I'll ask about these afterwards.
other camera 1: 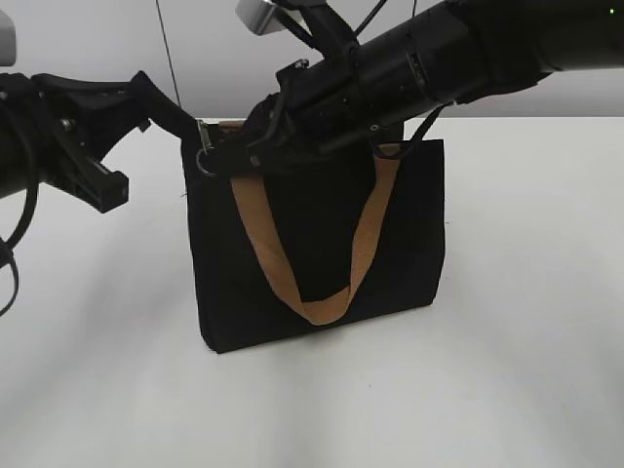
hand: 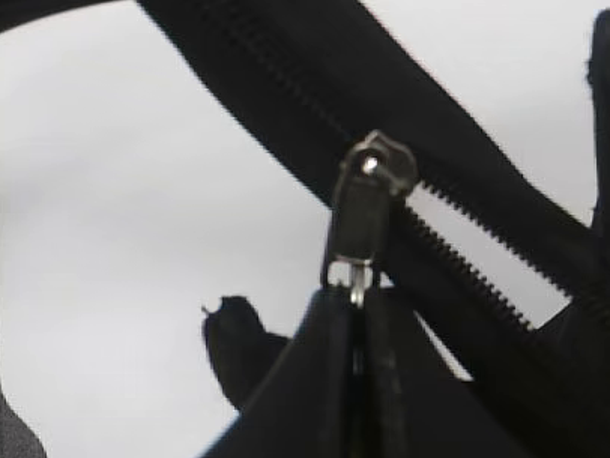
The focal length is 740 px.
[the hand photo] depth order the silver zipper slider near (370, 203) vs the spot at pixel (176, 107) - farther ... the spot at pixel (176, 107)
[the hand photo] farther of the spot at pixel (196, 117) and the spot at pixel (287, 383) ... the spot at pixel (196, 117)
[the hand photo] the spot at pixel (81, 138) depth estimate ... 48 centimeters
